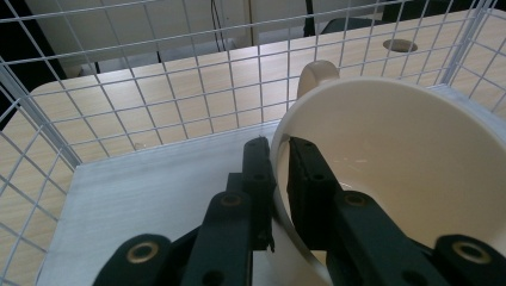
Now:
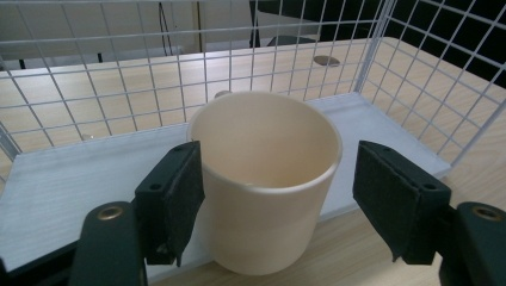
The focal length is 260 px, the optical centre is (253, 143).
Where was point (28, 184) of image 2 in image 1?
[84, 198]
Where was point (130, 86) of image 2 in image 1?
[182, 87]
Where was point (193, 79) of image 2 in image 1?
[246, 76]
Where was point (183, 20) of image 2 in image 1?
[235, 11]
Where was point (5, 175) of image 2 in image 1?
[67, 186]
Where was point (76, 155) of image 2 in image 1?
[129, 167]
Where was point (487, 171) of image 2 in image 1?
out of view
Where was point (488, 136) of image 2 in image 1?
out of view
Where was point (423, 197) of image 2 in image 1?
on the gripper
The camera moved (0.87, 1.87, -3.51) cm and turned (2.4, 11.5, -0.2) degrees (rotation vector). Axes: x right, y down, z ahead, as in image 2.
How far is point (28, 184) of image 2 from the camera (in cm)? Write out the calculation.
Match in image 1: (84, 198)
Lens distortion: small
Without the rotation = (84, 198) rotated by (-2.4, -11.5, 0.2) degrees = (-6, 220)
Parallax in y = 220 - 184 = 36 px
Pixels from centre = 220 - 143 = 77 px
Depth = (focal length * move down - pixels from centre * move ahead) / parallax = (260 * 1.87 - 77 * (-3.51)) / 36 = (486.2 - (-270.27)) / 36 = 756.47 / 36 = 21.0 cm
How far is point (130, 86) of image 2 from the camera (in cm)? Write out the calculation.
Match in image 1: (182, 87)
Lens distortion: small
Without the rotation = (182, 87) rotated by (-2.4, -11.5, 0.2) degrees = (123, 94)
Parallax in y = 94 - 86 = 8 px, too small to triangulate
Depth by eye ≈ 36.1 cm
